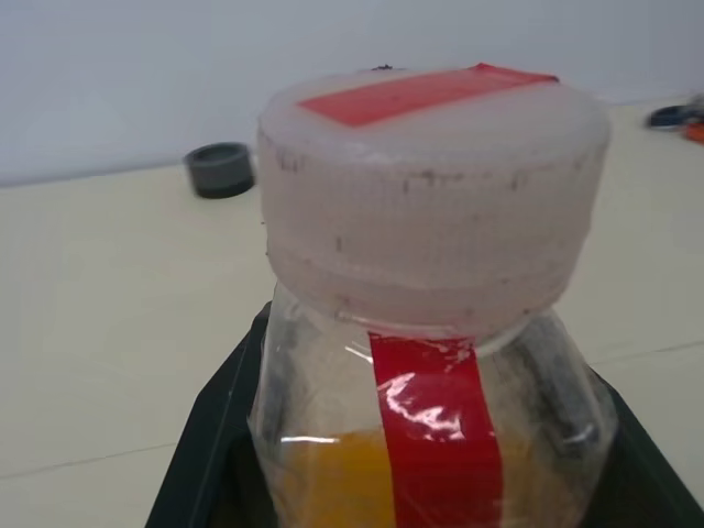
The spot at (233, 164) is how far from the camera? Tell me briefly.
40.2 centimeters, roughly.
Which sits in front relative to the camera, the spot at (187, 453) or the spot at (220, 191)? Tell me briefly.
The spot at (187, 453), it seems.
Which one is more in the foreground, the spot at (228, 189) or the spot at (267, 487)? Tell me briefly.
The spot at (267, 487), by the look of it.
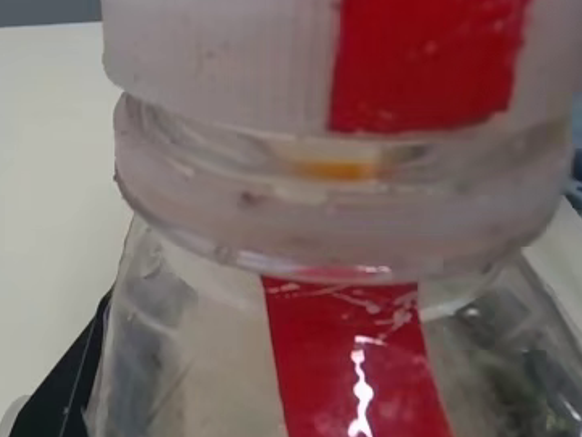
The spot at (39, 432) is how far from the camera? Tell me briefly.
6.4 centimeters, roughly.
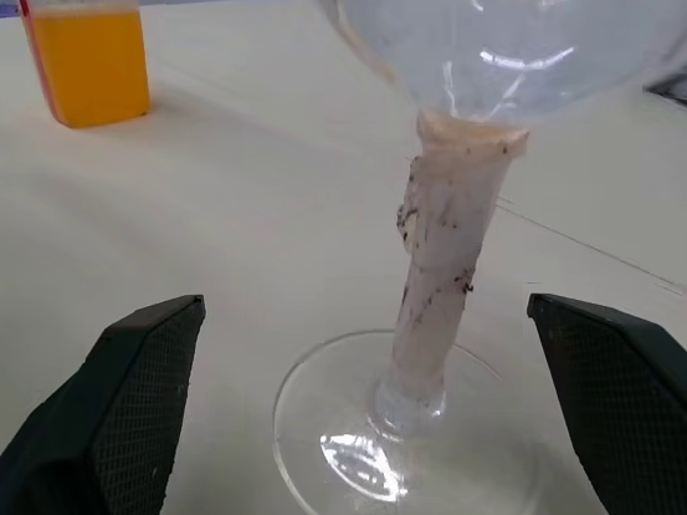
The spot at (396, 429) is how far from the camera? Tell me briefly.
13.0 centimeters, roughly.
